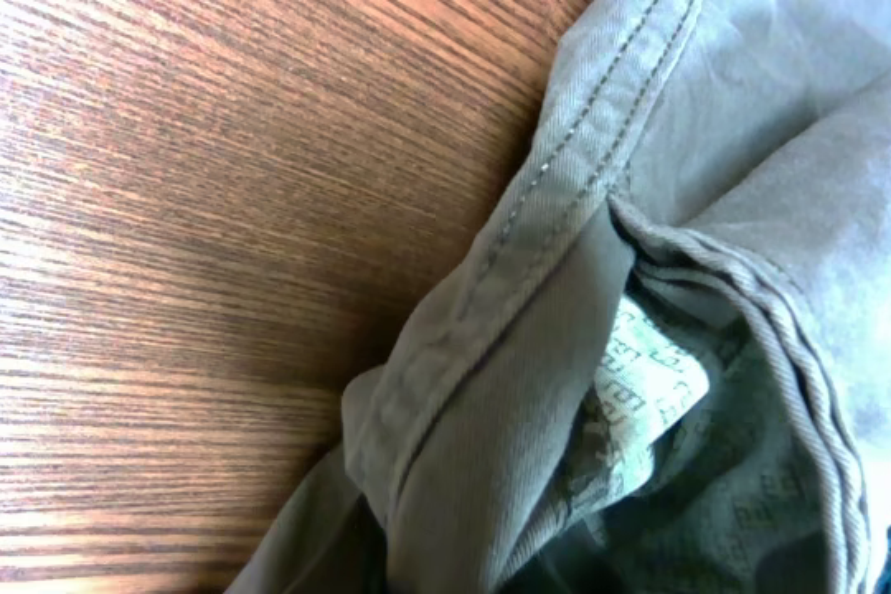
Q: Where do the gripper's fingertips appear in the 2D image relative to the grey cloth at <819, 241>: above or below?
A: below
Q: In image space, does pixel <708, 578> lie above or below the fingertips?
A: below
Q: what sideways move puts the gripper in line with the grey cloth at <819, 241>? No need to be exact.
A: right 96 mm
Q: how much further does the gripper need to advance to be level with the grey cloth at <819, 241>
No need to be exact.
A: 54 mm
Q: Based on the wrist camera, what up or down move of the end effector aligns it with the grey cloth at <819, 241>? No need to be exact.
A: up 27 mm
